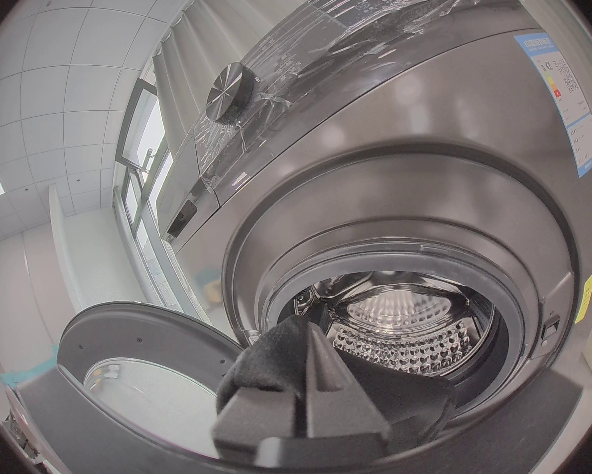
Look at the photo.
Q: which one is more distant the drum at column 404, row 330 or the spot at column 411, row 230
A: drum at column 404, row 330
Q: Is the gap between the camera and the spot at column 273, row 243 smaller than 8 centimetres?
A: no
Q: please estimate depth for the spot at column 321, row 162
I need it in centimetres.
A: 11.8
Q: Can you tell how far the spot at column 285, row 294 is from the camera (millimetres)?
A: 180
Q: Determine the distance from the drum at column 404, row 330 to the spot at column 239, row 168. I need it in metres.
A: 0.527
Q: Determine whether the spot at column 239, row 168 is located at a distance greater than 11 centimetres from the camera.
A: yes
